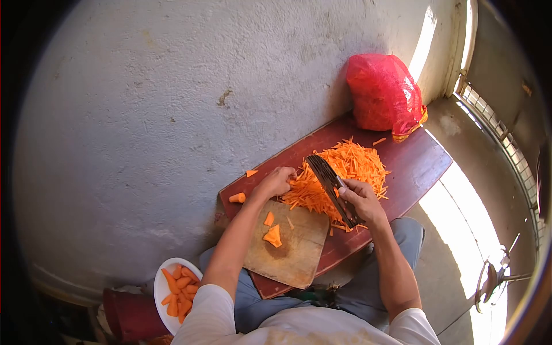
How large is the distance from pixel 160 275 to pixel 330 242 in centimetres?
70.6

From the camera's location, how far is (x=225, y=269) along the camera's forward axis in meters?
0.350

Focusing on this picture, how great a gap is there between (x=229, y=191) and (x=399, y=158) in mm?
651

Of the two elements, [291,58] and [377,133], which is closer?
[291,58]

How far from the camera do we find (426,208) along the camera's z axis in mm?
760

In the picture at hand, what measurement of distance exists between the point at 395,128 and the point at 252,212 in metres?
0.513

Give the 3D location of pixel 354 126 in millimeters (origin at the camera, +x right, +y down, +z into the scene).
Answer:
(284, -213, 629)

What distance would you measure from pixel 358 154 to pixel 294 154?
24.0 centimetres

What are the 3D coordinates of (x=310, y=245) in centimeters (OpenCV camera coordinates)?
(8.0, 18.5, 47.5)

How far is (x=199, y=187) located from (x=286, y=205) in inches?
13.44

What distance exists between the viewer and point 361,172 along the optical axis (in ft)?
1.588

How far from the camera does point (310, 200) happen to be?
0.515m

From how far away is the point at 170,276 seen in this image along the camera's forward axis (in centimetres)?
55.8

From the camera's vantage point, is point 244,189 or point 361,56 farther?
point 244,189

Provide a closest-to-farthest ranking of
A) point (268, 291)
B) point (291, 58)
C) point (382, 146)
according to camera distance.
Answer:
point (291, 58)
point (268, 291)
point (382, 146)

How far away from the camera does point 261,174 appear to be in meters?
0.653

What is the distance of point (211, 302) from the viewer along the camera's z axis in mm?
244

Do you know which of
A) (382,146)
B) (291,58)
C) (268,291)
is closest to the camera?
(291,58)

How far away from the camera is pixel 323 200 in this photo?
49.4 cm

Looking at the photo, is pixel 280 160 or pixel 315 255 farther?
pixel 280 160

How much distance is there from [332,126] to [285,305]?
66.3 cm

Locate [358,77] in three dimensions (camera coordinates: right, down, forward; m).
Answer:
(0.264, -0.360, 0.494)

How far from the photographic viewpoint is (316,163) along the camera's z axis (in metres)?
0.465
